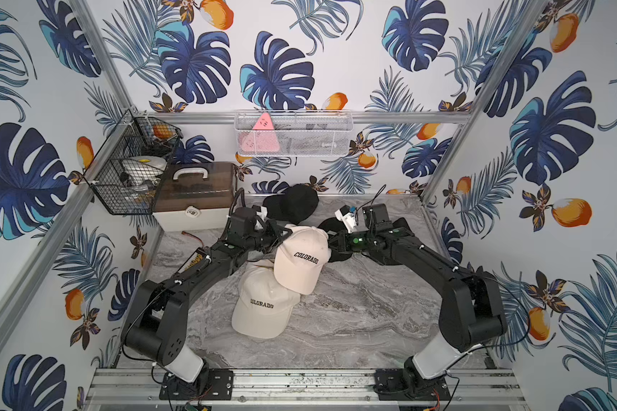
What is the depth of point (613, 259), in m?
0.537
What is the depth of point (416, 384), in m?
0.671
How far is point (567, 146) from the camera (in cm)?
63.1
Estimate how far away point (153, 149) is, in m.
0.924
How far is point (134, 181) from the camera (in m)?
0.848
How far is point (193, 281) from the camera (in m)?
0.519
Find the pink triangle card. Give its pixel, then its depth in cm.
(262, 138), 90.5 cm
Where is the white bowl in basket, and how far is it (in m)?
(148, 171), 0.818 m
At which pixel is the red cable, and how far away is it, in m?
(183, 232), 1.105 m
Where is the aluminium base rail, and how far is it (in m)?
(105, 386), 0.779 m
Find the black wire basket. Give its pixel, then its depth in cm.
(128, 178), 85.4 cm
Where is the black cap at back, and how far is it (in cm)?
(293, 205), 112.6 cm
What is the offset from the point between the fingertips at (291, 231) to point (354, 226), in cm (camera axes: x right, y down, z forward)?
19.1, -1.6, -3.3
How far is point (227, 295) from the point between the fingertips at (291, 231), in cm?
32.8
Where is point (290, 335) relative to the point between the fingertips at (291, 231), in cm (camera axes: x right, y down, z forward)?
-0.5, 33.2, 0.0
